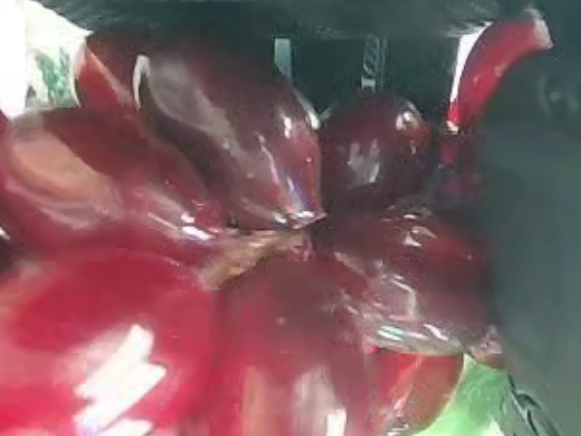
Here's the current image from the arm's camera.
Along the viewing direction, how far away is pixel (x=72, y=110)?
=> Around 2.9 in
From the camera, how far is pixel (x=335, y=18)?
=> Around 2.9 in
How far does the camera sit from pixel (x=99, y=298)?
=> Around 2.6 in
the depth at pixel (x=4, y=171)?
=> Around 2.7 in
